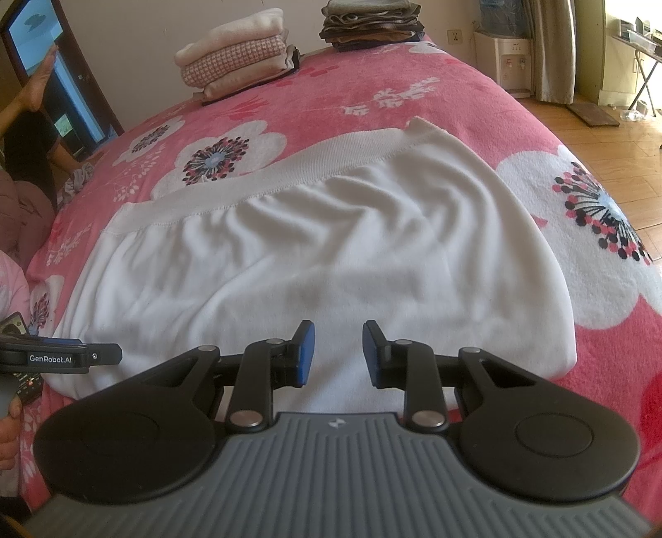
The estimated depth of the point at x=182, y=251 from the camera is 30 centimeters.
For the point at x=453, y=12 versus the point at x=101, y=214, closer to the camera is the point at x=101, y=214.
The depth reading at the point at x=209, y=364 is 7 centimeters.
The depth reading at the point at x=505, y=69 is 124 centimeters.
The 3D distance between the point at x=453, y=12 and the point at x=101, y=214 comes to 184 centimeters.
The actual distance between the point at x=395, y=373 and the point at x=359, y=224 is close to 17 centimeters.
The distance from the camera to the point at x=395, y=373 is 9 centimeters.
